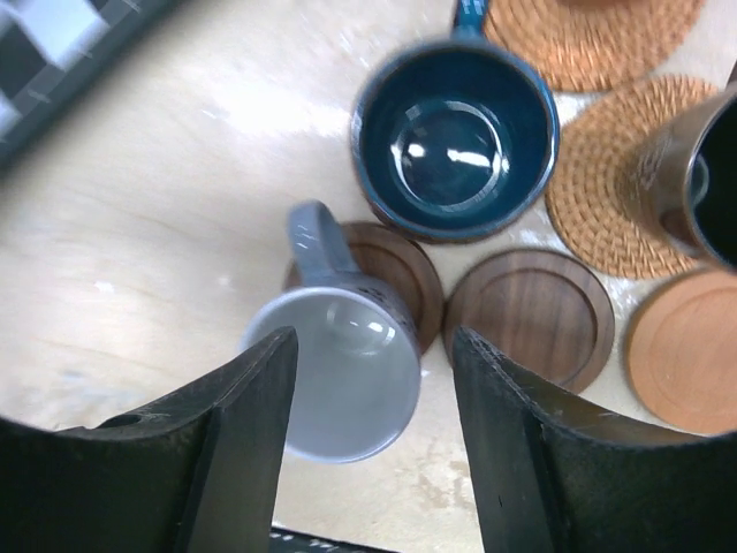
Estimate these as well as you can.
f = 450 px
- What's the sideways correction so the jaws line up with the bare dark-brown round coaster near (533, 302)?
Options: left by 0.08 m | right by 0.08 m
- right by 0.08 m
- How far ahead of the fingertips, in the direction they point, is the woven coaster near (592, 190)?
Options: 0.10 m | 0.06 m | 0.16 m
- 0.10 m
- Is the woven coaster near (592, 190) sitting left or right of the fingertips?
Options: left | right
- right
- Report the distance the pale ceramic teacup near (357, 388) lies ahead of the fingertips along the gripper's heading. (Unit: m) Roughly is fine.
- 0.01 m
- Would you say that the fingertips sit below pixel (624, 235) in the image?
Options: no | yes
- yes
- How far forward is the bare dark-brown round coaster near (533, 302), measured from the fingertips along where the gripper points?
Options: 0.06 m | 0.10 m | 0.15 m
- 0.06 m
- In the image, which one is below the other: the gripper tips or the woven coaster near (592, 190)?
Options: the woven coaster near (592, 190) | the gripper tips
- the gripper tips
